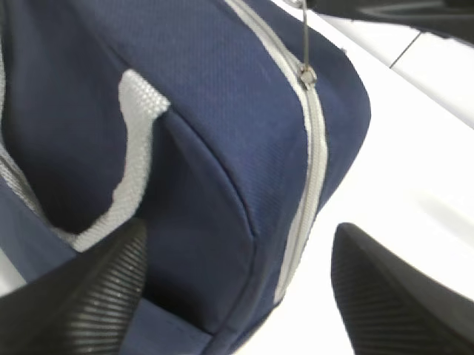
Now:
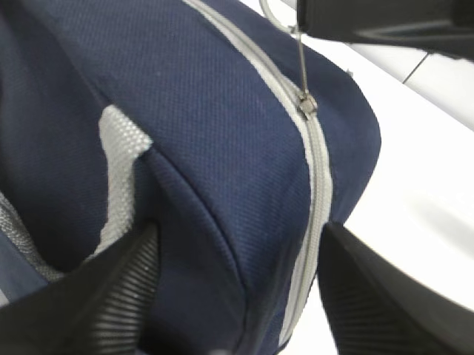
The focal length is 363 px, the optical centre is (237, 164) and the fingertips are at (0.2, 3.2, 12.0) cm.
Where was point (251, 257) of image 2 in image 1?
[259, 208]
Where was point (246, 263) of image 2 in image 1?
[254, 213]
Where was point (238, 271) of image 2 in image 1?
[248, 219]
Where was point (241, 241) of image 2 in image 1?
[250, 193]
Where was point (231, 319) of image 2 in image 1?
[239, 267]
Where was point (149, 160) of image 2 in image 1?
[167, 120]
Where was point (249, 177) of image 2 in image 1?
[256, 138]
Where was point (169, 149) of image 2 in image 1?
[186, 111]
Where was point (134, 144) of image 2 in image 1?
[153, 105]
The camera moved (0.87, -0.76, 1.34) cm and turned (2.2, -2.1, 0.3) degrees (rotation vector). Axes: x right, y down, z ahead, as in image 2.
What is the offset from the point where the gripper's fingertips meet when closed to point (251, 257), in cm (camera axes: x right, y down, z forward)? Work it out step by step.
Match in image 1: (259, 208)
Lens distortion: small
Without the rotation = (259, 208) rotated by (-2.2, 2.1, -0.3) degrees = (273, 222)
Parallax in y = 222 - 257 = -35 px
Pixels from centre = 222 - 164 = 58 px
Depth = (focal length * move down - pixels from centre * move ahead) / parallax = (363 * (-0.76) - 58 * 1.34) / (-35) = (-275.88 - 77.72) / (-35) = -353.6 / (-35) = 10.1 cm
Right of the camera = (x - centre x) * depth / focal length = (251 - 237) * 10.1 / 363 = 0.4 cm
Down from the camera = (y - centre y) * depth / focal length = (257 - 164) * 10.1 / 363 = 2.6 cm
From the fingertips = (right, down, depth) - fingertips = (0.4, 2.6, 10.1) - (0.2, 3.2, 12.0) = (0.2, -0.6, -1.9) cm
If I closed now, would that point be between the fingertips? maybe
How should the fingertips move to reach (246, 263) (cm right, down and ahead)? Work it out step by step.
Match in image 1: (254, 213)
Lens distortion: small
Without the rotation = (254, 213) rotated by (-2.2, 2.1, -0.3) degrees = (268, 227)
Parallax in y = 227 - 263 = -36 px
Pixels from centre = 227 - 164 = 63 px
Depth = (focal length * move down - pixels from centre * move ahead) / parallax = (363 * (-0.76) - 63 * 1.34) / (-36) = (-275.88 - 84.42) / (-36) = -360.3 / (-36) = 10.0 cm
Right of the camera = (x - centre x) * depth / focal length = (246 - 237) * 10.0 / 363 = 0.2 cm
Down from the camera = (y - centre y) * depth / focal length = (263 - 164) * 10.0 / 363 = 2.7 cm
From the fingertips = (right, down, depth) - fingertips = (0.2, 2.7, 10.0) - (0.2, 3.2, 12.0) = (0.0, -0.5, -2.0) cm
If I closed now, would that point be between the fingertips? maybe
